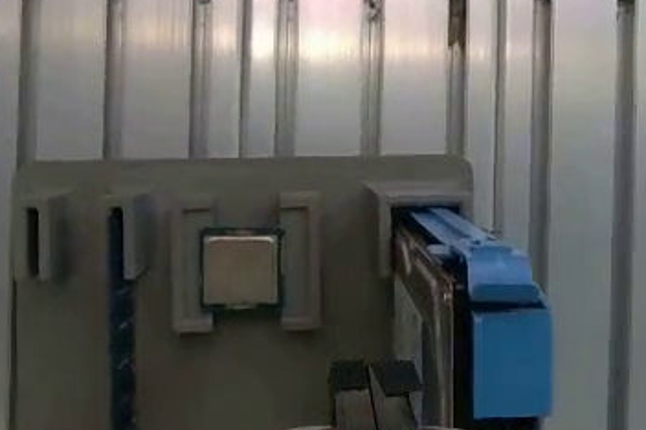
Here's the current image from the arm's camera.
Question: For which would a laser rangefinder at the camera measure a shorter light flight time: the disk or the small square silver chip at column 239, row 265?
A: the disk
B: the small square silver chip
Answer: A

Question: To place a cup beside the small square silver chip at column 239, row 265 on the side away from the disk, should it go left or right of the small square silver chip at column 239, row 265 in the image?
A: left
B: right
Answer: A

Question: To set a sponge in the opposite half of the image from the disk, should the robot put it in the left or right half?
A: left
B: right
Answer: A

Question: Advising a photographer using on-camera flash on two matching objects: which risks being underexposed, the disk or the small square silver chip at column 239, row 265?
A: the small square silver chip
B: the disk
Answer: A

